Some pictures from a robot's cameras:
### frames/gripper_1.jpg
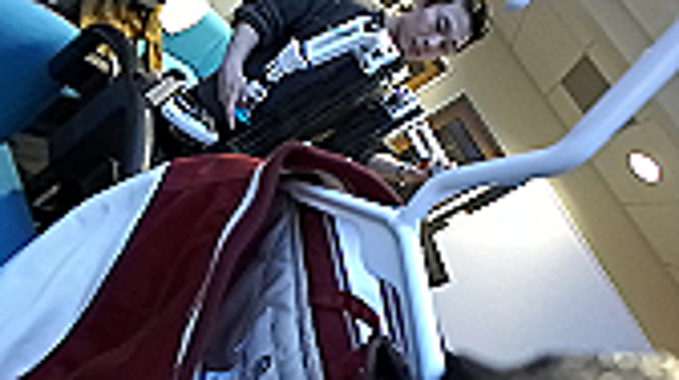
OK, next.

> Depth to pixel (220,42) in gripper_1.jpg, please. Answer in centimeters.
196.1 centimeters.
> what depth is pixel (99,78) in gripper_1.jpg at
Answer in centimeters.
78.5 centimeters.
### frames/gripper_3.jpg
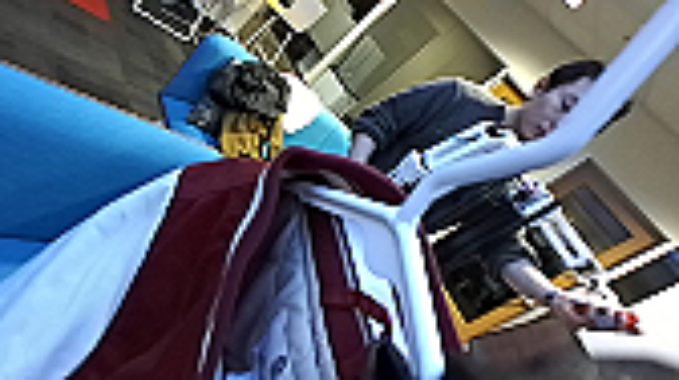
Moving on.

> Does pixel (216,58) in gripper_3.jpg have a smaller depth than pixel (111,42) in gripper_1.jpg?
No.
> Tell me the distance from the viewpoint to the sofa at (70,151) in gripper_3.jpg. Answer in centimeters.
69.0 centimeters.
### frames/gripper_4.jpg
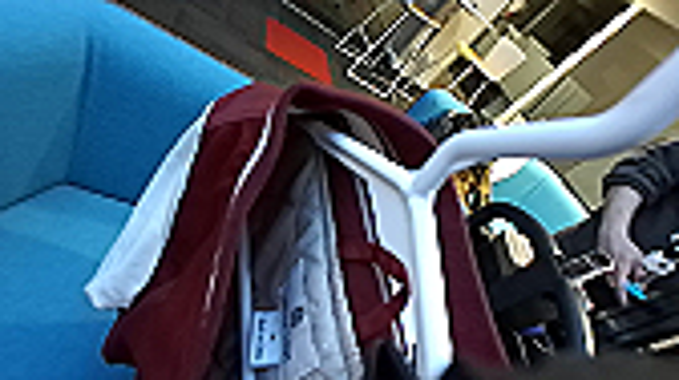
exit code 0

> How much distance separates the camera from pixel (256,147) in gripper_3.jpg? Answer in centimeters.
164.0 centimeters.
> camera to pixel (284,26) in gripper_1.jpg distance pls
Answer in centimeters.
101.5 centimeters.
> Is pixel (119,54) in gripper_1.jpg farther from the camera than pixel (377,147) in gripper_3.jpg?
No.
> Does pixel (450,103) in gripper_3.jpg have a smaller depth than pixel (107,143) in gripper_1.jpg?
No.
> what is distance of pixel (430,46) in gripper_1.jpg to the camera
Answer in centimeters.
106.8 centimeters.
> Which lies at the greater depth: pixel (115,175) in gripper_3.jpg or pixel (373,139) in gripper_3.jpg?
Pixel (373,139) in gripper_3.jpg.
